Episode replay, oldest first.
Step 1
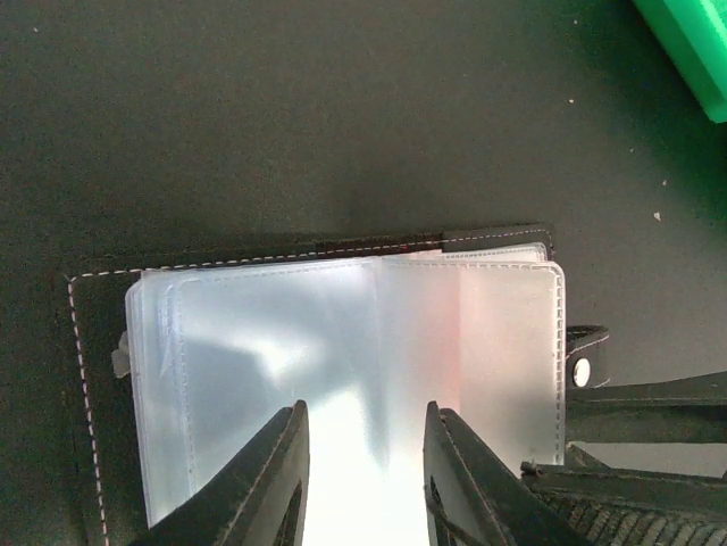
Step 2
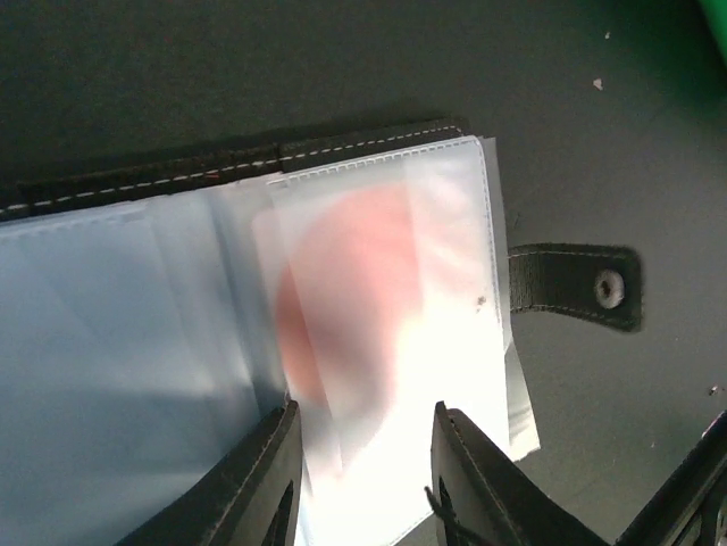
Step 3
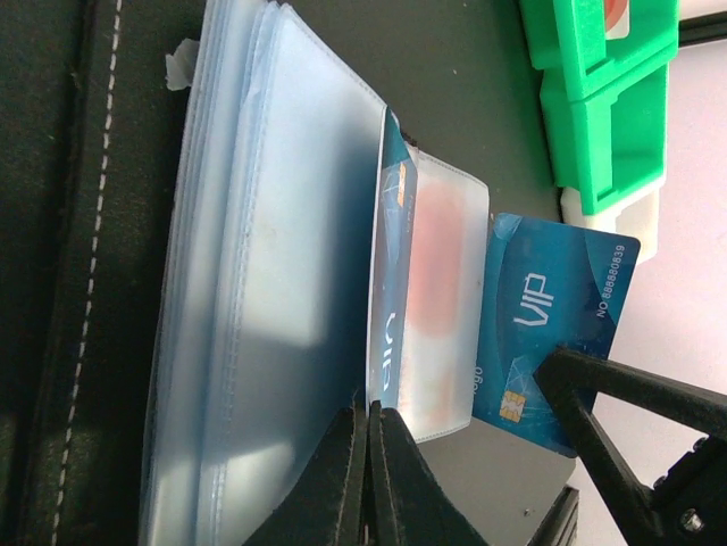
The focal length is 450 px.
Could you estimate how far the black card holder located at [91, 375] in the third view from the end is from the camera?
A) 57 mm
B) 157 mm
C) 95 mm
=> C
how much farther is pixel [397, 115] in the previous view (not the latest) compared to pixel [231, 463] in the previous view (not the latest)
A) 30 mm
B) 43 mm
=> B
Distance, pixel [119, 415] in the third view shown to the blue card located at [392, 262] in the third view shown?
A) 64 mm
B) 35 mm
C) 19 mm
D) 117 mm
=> A
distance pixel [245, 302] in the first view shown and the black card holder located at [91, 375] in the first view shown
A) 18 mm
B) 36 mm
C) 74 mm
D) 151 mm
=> B
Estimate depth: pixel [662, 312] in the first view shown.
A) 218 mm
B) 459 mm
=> A
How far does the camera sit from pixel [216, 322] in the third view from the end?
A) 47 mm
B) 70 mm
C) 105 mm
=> C
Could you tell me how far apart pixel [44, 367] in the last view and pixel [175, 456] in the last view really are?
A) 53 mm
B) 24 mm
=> B
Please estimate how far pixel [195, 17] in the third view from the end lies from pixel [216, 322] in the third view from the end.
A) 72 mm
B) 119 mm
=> A
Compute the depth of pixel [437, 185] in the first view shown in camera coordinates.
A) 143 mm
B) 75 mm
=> A
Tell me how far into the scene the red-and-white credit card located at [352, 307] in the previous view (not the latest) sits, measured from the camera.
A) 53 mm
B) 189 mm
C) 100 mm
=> C
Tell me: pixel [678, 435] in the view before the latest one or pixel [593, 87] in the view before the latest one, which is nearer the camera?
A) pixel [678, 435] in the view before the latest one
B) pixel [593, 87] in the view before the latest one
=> B
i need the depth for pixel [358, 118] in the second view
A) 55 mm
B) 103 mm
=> B
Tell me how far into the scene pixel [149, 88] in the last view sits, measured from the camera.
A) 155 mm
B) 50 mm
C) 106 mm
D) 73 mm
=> D
